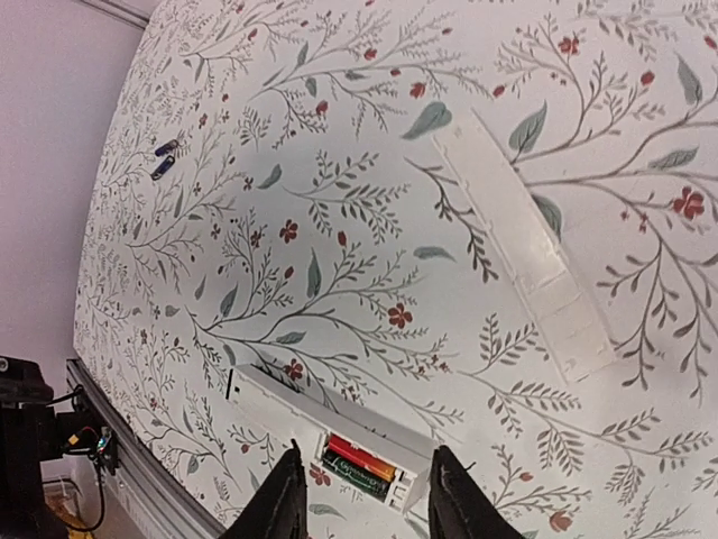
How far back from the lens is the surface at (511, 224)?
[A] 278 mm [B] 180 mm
B

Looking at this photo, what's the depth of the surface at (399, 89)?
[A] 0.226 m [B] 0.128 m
A

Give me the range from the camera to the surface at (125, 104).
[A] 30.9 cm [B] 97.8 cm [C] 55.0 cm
C

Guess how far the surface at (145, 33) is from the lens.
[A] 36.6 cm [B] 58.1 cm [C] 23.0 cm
B

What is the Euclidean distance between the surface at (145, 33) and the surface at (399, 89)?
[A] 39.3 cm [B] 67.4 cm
B

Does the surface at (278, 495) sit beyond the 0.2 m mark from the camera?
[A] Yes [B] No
B

